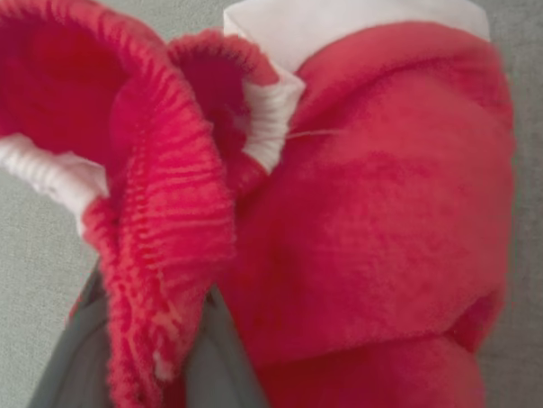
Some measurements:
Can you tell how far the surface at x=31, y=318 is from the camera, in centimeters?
I'd say 21.1 cm.

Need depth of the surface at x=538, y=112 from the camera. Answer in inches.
Maybe 5.9 in.

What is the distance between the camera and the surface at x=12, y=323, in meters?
It's roughly 0.216 m from the lens.

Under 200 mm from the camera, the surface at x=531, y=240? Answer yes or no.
yes

